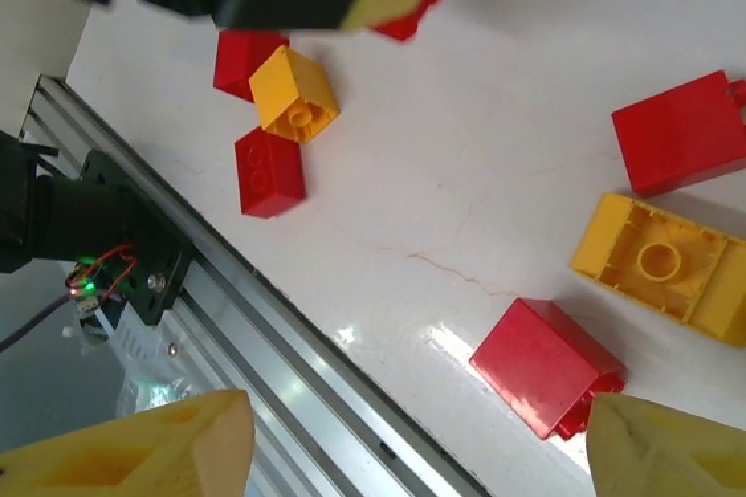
**Question:** To move the red lego seen at (x=685, y=137) away from the middle of the image, do I slide it right or left?
**Answer:** Right.

**Question:** Sorting the image centre and the red lego seen at (x=685, y=137) by x descending, which comes first, the centre or the object?
**Answer:** The object.

**Question:** Would a small move of the gripper to the camera's right take it farther from the yellow-orange lego seen at (x=694, y=273)?
**Answer:** No.

